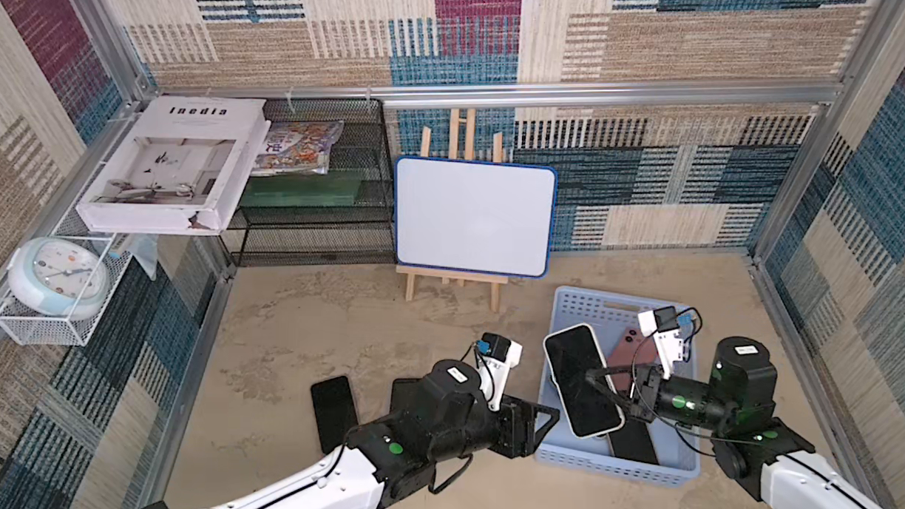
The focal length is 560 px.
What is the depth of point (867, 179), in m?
0.934
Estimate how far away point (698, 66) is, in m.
0.946
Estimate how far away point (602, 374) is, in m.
0.769
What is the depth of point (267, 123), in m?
0.901
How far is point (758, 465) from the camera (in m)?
0.598
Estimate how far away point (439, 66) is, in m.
0.935
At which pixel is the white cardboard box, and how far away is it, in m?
(184, 163), 0.766 m
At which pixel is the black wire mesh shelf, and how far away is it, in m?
(343, 216), 1.170 m
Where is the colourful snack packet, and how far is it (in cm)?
(303, 148), 85.8 cm
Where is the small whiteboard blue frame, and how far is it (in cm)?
(493, 203), 139.2 cm
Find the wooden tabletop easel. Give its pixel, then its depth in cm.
(467, 117), 98.7 cm
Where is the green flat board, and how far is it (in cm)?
(342, 189), 102.9 cm
